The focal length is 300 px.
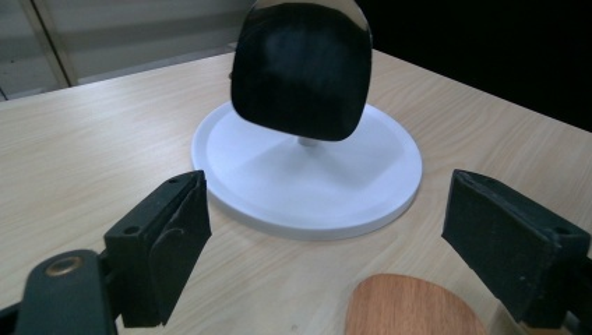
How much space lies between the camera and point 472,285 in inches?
7.61

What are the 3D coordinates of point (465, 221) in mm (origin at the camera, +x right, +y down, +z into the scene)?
(49, 16, 88)

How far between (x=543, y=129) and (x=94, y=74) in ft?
4.825

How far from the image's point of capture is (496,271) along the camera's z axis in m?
0.076

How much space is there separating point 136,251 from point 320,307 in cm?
13.8

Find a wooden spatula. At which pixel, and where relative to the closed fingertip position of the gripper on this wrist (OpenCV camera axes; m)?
(411,307), offset (0.055, 0.072, 0.057)

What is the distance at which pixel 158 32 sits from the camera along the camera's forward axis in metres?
1.350

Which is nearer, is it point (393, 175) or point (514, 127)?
point (393, 175)

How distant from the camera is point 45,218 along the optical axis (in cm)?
20.8

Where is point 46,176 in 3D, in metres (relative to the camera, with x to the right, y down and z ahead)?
(-0.198, 0.007, 0.238)

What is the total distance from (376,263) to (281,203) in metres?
0.077

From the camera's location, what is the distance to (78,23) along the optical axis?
3.672 ft

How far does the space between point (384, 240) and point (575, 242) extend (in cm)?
16.0

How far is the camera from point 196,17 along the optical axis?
1440 millimetres

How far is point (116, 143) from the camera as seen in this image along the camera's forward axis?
0.277m

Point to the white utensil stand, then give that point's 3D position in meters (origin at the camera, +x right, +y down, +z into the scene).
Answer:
(349, 189), at (0.042, 0.017, 0.238)

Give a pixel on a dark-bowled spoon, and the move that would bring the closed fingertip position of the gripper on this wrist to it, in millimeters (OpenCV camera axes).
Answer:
(300,69), offset (-7, -68, 72)

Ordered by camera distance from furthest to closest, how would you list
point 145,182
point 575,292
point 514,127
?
point 514,127
point 145,182
point 575,292

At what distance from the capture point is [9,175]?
236mm

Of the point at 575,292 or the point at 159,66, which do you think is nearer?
the point at 575,292
